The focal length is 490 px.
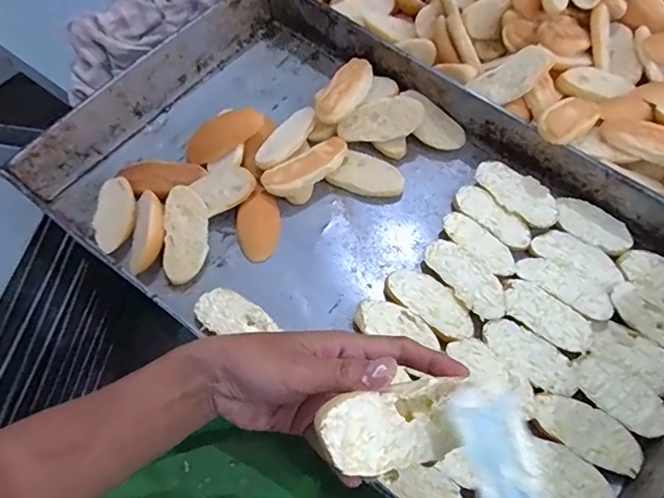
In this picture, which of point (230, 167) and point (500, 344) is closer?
point (500, 344)

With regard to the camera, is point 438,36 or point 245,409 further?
point 438,36

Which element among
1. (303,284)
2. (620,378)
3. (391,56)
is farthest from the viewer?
(391,56)

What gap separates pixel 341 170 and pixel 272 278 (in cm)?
13.6

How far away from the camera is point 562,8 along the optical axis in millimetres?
568

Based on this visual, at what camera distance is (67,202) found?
55.2 centimetres

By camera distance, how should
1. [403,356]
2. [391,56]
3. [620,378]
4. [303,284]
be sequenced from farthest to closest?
[391,56] → [303,284] → [620,378] → [403,356]

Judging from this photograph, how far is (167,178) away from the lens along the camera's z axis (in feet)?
1.74

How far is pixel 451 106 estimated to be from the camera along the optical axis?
0.54m

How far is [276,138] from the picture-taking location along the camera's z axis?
535 mm

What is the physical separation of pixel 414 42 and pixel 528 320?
13.56 inches

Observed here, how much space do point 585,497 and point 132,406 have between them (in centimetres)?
34.0

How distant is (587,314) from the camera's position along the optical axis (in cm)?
43.0

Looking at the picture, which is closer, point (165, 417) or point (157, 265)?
point (165, 417)

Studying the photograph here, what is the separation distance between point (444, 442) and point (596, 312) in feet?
0.82

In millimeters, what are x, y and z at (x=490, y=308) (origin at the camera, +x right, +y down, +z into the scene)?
(146, 55, 441)

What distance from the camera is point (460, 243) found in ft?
1.56

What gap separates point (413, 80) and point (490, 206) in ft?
0.55

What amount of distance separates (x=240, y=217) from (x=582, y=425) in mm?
369

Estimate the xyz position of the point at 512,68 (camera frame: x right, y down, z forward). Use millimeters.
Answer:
(188, -186, 515)

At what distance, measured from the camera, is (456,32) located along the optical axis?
1.819ft

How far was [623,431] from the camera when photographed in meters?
0.38

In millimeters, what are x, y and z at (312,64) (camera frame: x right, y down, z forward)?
(-22, -222, 618)
